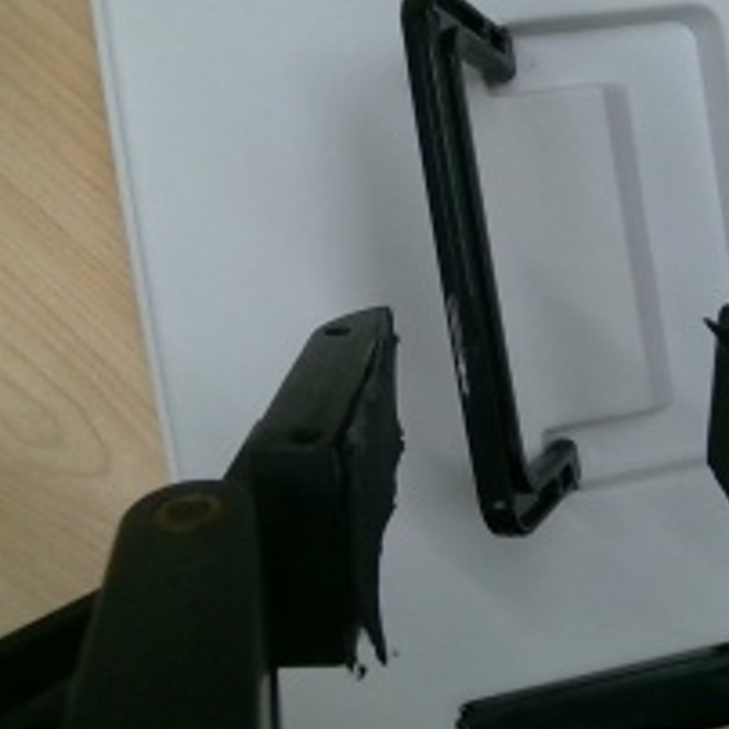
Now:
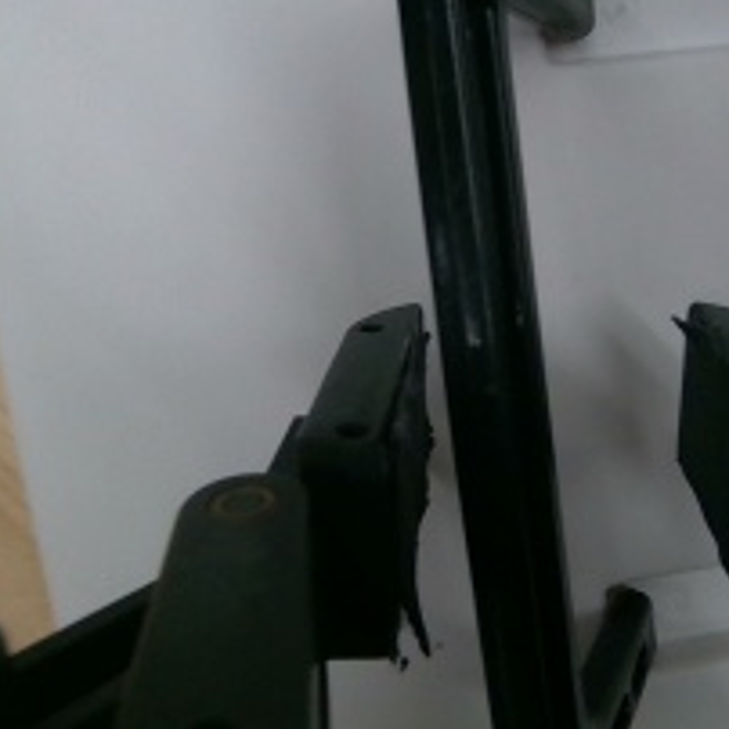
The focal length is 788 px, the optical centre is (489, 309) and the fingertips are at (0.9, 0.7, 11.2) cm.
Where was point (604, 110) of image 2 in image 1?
[526, 127]
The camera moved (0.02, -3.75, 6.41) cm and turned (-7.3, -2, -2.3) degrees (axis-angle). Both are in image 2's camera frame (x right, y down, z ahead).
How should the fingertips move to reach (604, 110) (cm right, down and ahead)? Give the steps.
Match in image 1: (526, 127)
Lens distortion: small
With the camera's turn undone = (526, 127) rotated by (7.3, 2, 2.3) degrees = (565, 19)
Disparity in y = 19 - 110 = -91 px
Pixels from centre = 19 - 309 = -290 px
Depth = (focal length * move down - pixels from centre * move ahead) / disparity = (788 * (-3.75) - (-290) * 6.41) / (-91) = (-2955 - (-1858.9)) / (-91) = -1096.1 / (-91) = 12.0 cm
Right of the camera = (x - centre x) * depth / focal length = (604 - 489) * 12.0 / 788 = 1.8 cm
Down from the camera = (y - centre y) * depth / focal length = (110 - 309) * 12.0 / 788 = -3.0 cm
Offset = (right, down, depth) - fingertips = (1.8, -3.0, 12.0) - (0.9, 0.7, 11.2) = (0.9, -3.7, 0.8) cm
Would the fingertips close on that exact spot? no
